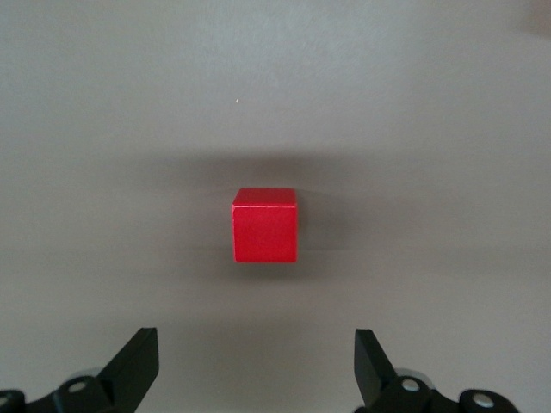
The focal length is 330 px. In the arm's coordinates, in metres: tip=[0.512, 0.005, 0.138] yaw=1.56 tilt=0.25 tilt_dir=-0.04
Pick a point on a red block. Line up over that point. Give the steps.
Red block: pixel (264, 212)
Going straight down, the gripper lands at: (265, 248)
Error right in the image ≈ 0.001 m
Error up in the image ≈ 0.029 m
Image right, in the arm's axes = (cos(yaw), sin(yaw)) = (cos(1.56), sin(1.56)) = (0.011, 1.000)
Image up, in the arm's axes = (-sin(yaw), cos(yaw)) = (-1.000, 0.011)
Move = error right × image right + error up × image up = 0.001 × (0.011, 1.000) + 0.029 × (-1.000, 0.011) = (-0.029, 0.001) m
Goal = tip + move = (0.512, 0.005) + (-0.029, 0.001) = (0.483, 0.006) m
Length of the move = √((-0.029)² + 0.001²) = 0.029 m
Lined up to begin with (within 0.02 m)? 0.029 ≥ 0.02, so no
